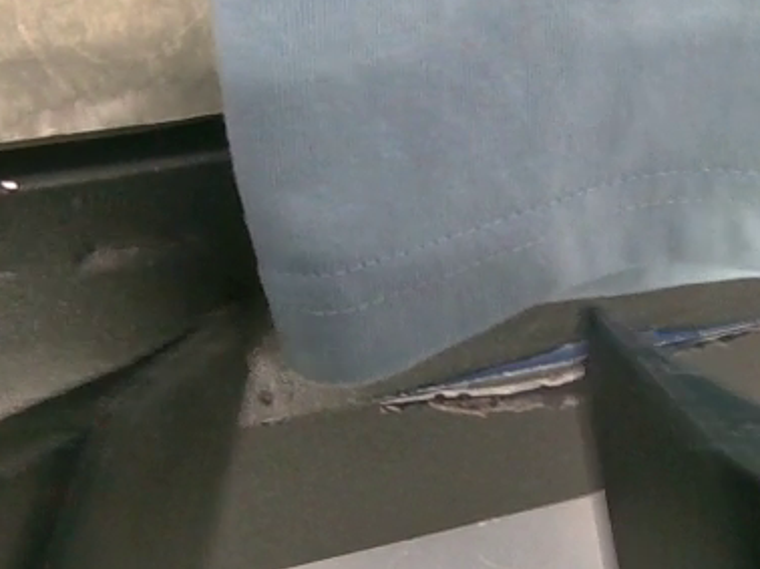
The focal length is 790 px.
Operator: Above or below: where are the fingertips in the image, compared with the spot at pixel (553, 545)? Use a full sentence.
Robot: The fingertips appear above the spot at pixel (553, 545) in the image.
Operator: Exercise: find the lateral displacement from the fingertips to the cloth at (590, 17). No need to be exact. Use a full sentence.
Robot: The side offset from the fingertips to the cloth at (590, 17) works out to 0.03 meters right.
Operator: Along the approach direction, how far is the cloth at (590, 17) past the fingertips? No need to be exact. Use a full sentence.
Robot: The forward distance from the fingertips along the gripper's pointing direction to the cloth at (590, 17) is 0.03 meters.
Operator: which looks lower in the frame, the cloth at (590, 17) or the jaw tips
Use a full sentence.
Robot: In the frame, the jaw tips appear lower than the cloth at (590, 17).
